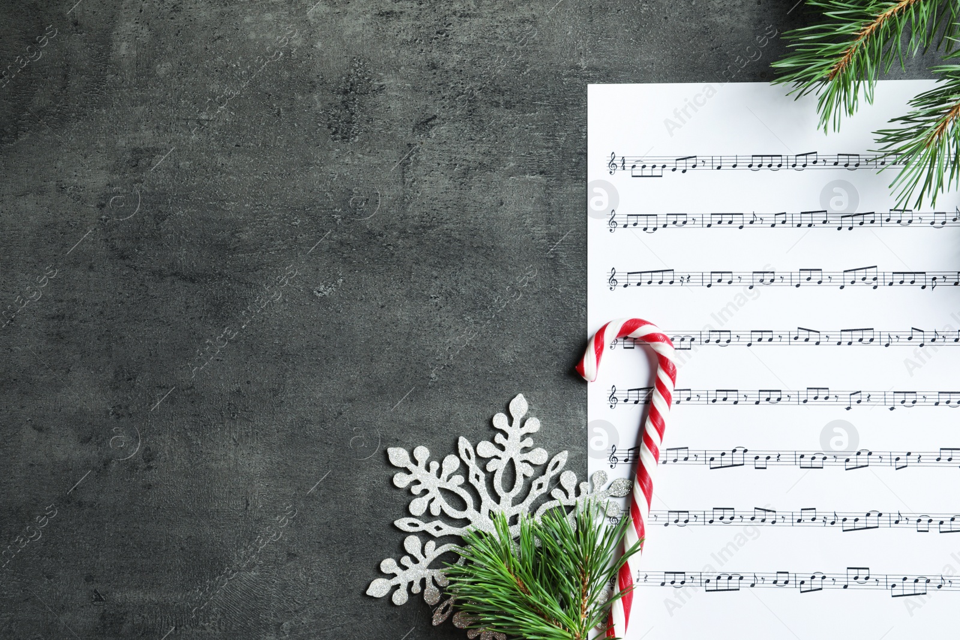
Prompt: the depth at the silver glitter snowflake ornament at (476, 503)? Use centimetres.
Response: 31.2 centimetres

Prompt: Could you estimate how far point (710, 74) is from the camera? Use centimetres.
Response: 31.4 centimetres

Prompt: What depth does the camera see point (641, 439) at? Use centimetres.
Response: 31.0 centimetres

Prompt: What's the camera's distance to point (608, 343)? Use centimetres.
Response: 30.6 centimetres

